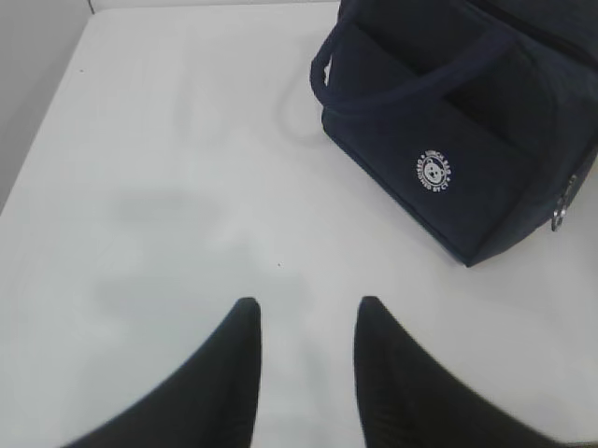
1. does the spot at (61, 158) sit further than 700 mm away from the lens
No
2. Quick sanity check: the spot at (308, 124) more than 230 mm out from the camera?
Yes
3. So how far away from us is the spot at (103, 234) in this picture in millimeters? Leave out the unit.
425
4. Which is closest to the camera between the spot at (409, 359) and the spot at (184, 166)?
spot at (409, 359)
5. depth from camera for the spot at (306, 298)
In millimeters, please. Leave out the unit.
384
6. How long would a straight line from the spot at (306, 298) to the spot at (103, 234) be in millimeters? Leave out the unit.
197
